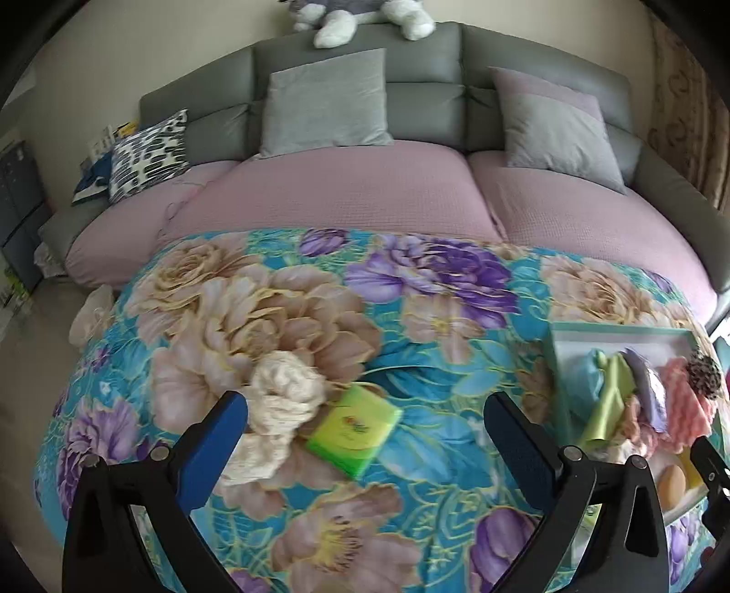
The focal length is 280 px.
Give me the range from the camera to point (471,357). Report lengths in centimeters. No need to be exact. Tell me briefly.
Roughly 25 cm.

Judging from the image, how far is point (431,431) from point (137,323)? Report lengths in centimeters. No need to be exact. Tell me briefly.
Somewhere around 39 cm.

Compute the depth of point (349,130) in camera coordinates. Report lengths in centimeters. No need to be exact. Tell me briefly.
Roughly 65 cm from the viewpoint.

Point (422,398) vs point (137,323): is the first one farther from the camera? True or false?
false

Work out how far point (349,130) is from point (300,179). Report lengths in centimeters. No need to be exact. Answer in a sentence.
My estimate is 26 cm.

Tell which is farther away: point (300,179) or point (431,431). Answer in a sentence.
Point (300,179) lies farther out.

